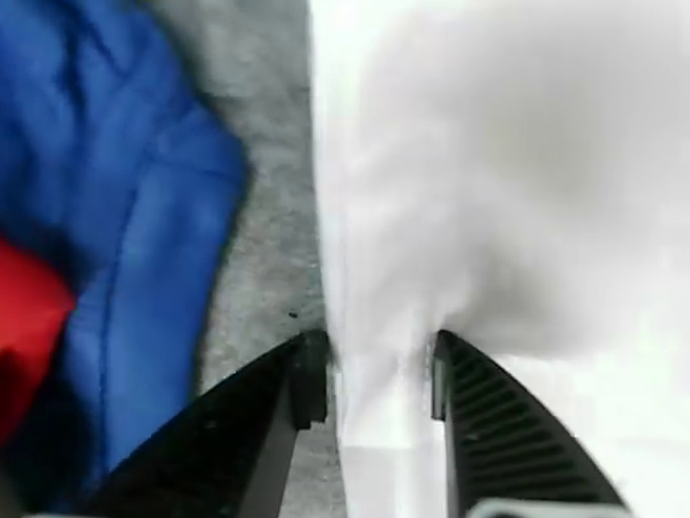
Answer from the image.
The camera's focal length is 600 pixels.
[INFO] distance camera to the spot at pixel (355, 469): 0.145 meters
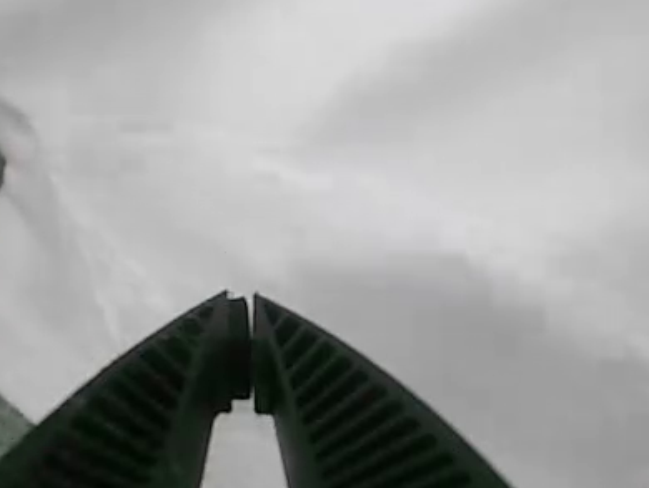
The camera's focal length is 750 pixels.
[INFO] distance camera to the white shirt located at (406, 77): 0.136 meters
